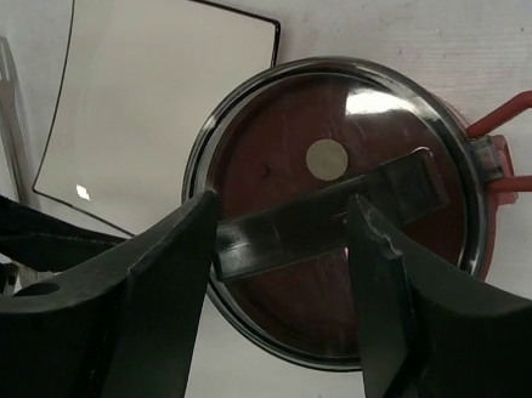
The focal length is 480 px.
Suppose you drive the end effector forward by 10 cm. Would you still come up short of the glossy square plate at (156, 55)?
Yep.
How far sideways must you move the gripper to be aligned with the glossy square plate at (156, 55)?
Roughly 12.3 cm to the left for the glossy square plate at (156, 55).
